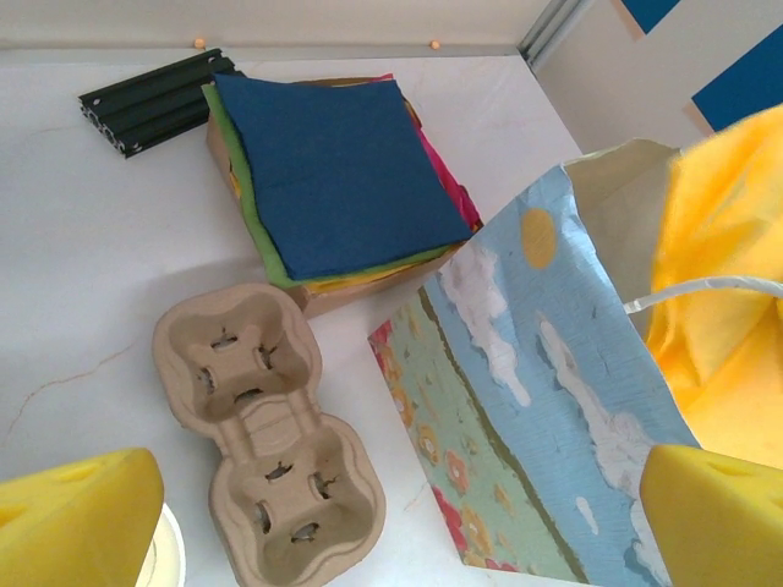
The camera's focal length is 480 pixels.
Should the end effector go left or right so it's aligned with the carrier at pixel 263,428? Left, no doubt.
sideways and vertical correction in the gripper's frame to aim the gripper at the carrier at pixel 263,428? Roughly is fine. The gripper should go 9 centimeters to the left and 15 centimeters down.
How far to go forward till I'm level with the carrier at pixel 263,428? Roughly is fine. About 18 centimeters along the axis.
